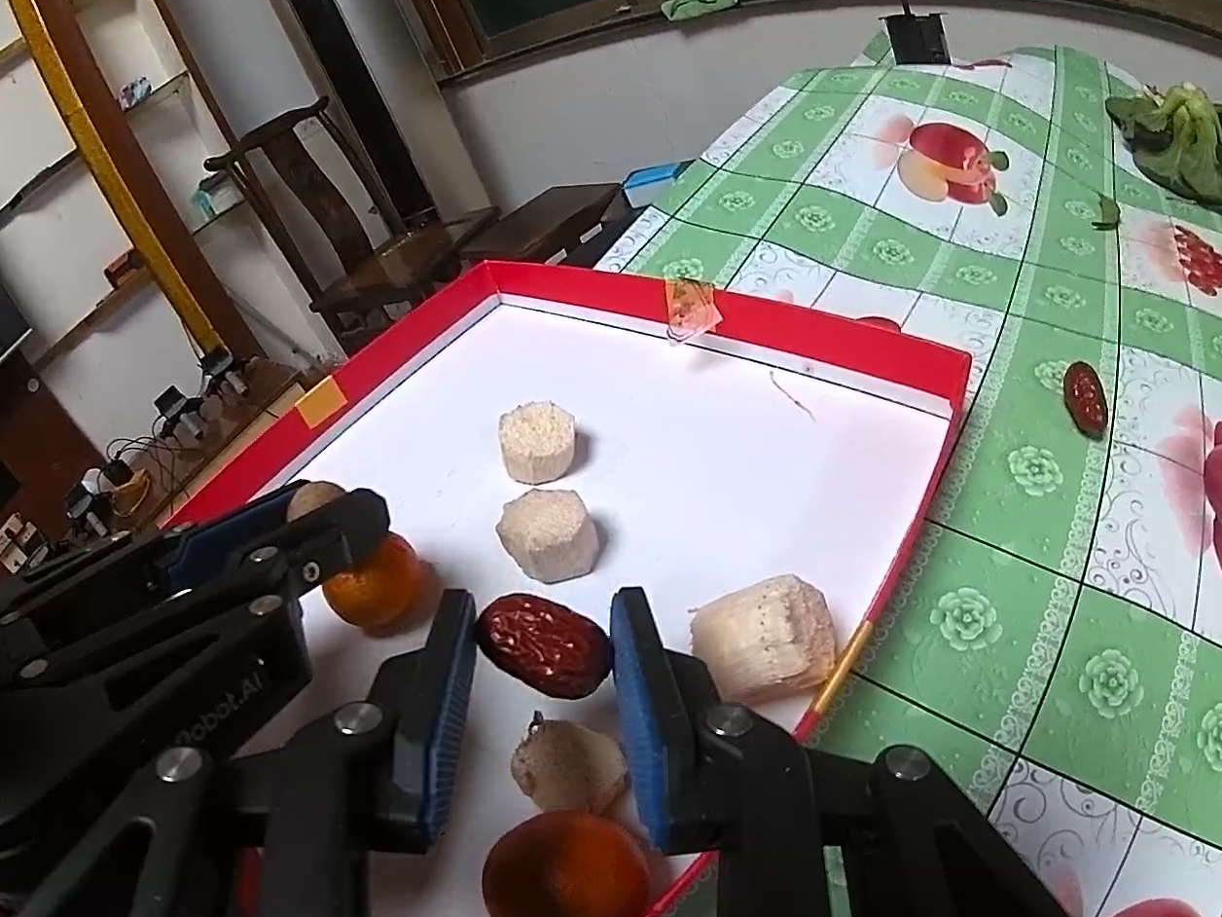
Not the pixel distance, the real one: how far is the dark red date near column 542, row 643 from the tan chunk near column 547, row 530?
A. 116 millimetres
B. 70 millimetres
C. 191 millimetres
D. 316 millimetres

B.

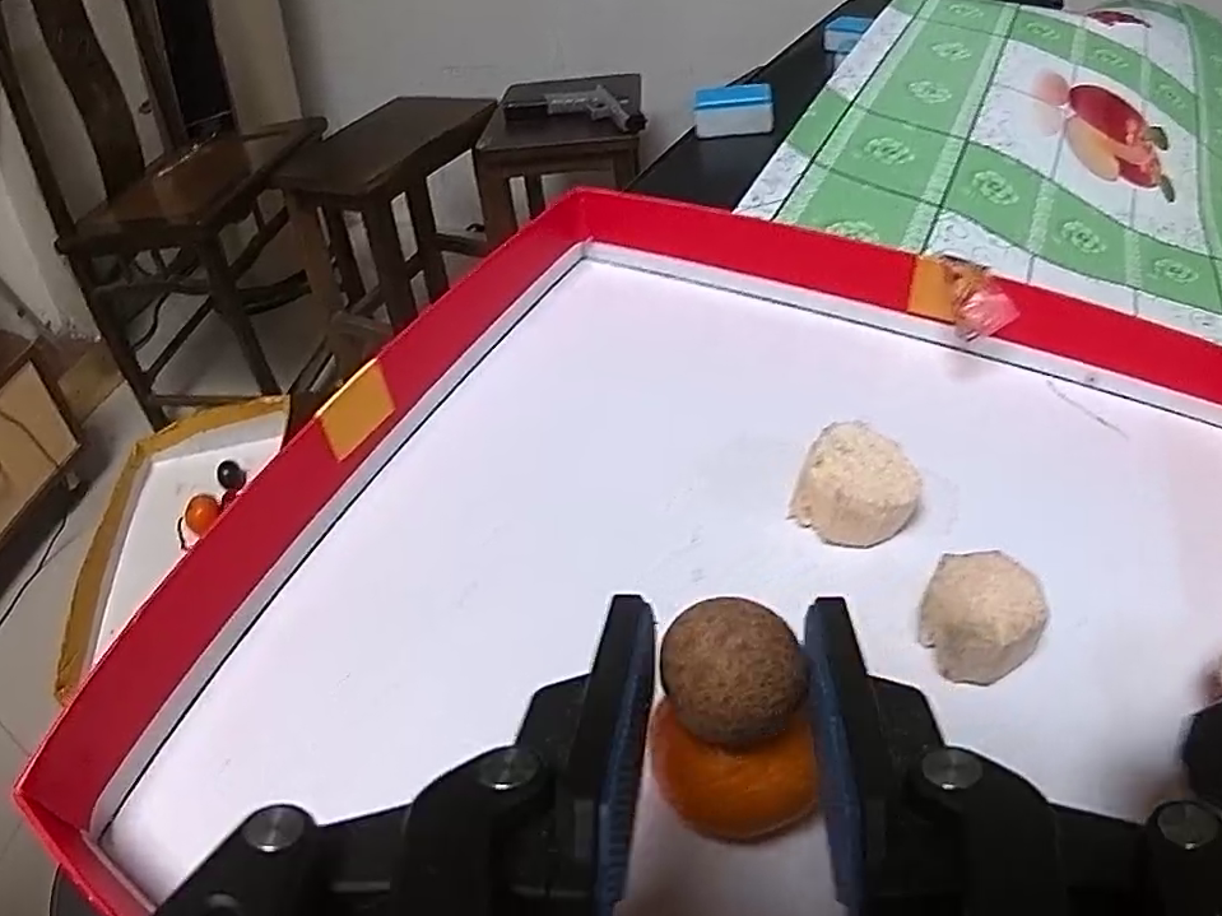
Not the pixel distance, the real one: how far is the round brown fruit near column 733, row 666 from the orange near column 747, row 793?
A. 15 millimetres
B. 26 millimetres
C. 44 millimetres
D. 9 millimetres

B.

